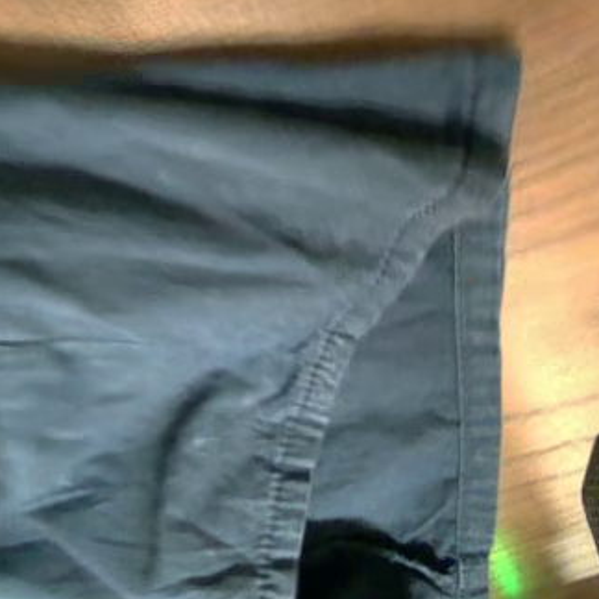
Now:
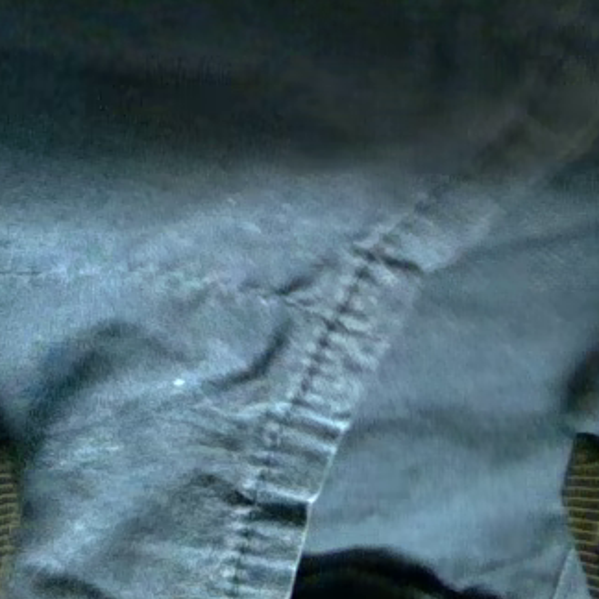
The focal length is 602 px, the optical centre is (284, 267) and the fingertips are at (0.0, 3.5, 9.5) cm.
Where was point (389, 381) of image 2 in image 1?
[346, 400]
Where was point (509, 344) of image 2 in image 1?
[400, 374]
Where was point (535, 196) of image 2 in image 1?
[395, 304]
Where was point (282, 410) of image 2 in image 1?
[295, 412]
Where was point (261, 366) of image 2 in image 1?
[285, 390]
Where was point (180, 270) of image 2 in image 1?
[251, 342]
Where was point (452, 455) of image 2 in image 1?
[383, 440]
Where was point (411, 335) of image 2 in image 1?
[353, 371]
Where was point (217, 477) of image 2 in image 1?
[262, 458]
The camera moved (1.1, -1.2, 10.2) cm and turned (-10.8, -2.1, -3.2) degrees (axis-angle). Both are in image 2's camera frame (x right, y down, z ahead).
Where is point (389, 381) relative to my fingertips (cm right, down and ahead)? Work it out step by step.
Same point in image 1: (346, 400)
Lens distortion: small
Corrected for the turn = (346, 400) rotated by (10.8, 2.1, 3.2) degrees = (362, 289)
Shift in y = 289 − 381 = -92 px
Pixels from centre = 289 − 267 = 22 px
Depth = (focal length × move down − pixels from centre × move ahead) ÷ shift = (602 × (-1.2) − 22 × 10.2) ÷ (-92) = (-722.4 − 224.4) ÷ (-92) = -946.8 ÷ (-92) = 10.3 cm
Right of the camera = (x − centre x) × depth ÷ focal length = (389 − 284) × 10.3 ÷ 602 = 1.8 cm
Down from the camera = (y − centre y) × depth ÷ focal length = (381 − 267) × 10.3 ÷ 602 = 2.0 cm
Offset = (right, down, depth) − fingertips = (1.8, 2.0, 10.3) − (0.0, 3.5, 9.5) = (1.8, -1.5, 0.8) cm
Between the fingers? maybe
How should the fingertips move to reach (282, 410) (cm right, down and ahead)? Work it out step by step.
Same point in image 1: (295, 412)
Lens distortion: small
Corrected for the turn = (295, 412) rotated by (10.8, 2.1, 3.2) degrees = (312, 297)
Shift in y = 297 − 410 = -113 px
Pixels from centre = 297 − 267 = 30 px
Depth = (focal length × move down − pixels from centre × move ahead) ÷ shift = (602 × (-1.2) − 30 × 10.2) ÷ (-113) = (-722.4 − 306) ÷ (-113) = -1028.4 ÷ (-113) = 9.1 cm
Right of the camera = (x − centre x) × depth ÷ focal length = (282 − 284) × 9.1 ÷ 602 = 0.0 cm
Down from the camera = (y − centre y) × depth ÷ focal length = (410 − 267) × 9.1 ÷ 602 = 2.2 cm
Offset = (right, down, depth) − fingertips = (0.0, 2.2, 9.1) − (0.0, 3.5, 9.5) = (0.0, -1.3, -0.4) cm
Between the fingers? maybe
